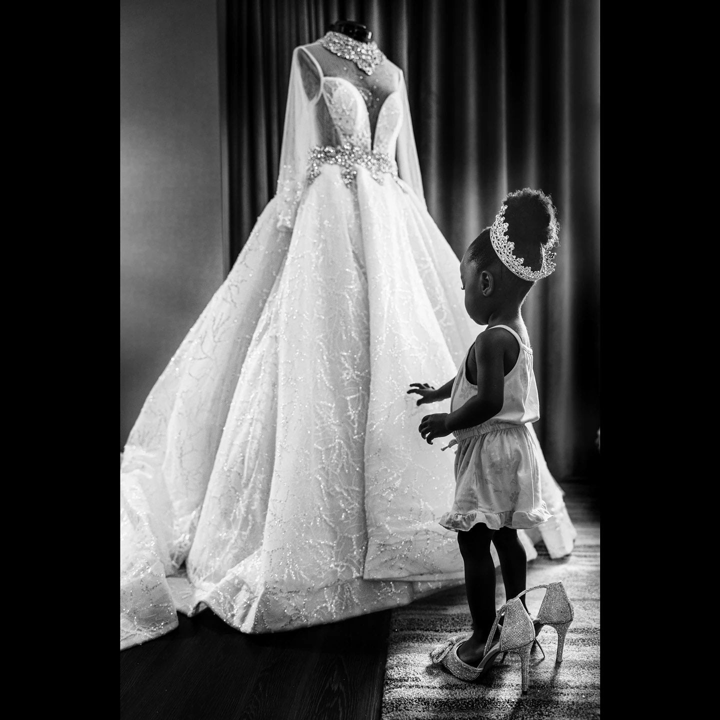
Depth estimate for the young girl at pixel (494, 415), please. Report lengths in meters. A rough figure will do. Close to 1.8 meters.
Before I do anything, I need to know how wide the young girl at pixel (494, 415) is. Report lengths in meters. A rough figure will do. About 0.2 meters.
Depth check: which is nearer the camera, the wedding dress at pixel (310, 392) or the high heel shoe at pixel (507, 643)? The high heel shoe is closest.
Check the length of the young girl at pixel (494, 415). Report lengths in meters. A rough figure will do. It comes to about 0.9 meters.
